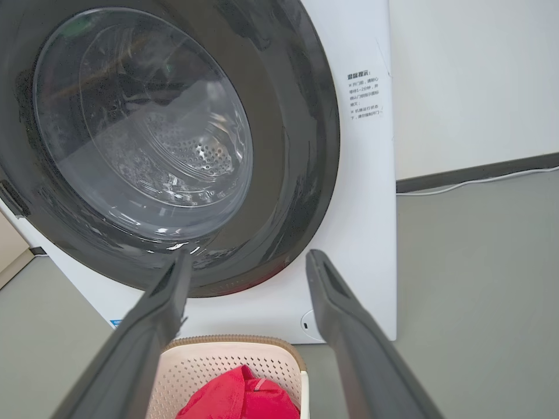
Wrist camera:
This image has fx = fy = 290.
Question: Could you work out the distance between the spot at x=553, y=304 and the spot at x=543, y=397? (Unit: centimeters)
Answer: 16.9 centimetres

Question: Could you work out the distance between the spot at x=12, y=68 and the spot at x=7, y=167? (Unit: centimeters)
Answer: 14.5 centimetres

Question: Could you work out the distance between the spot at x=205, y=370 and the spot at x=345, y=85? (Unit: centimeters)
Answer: 47.3 centimetres

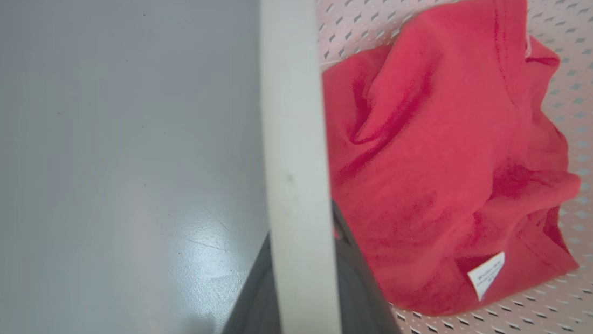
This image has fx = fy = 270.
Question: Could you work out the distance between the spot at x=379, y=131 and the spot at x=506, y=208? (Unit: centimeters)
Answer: 8.0 centimetres

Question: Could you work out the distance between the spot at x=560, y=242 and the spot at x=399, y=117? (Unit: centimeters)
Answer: 16.9 centimetres

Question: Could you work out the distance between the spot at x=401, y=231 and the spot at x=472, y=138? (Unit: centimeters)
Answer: 6.1 centimetres

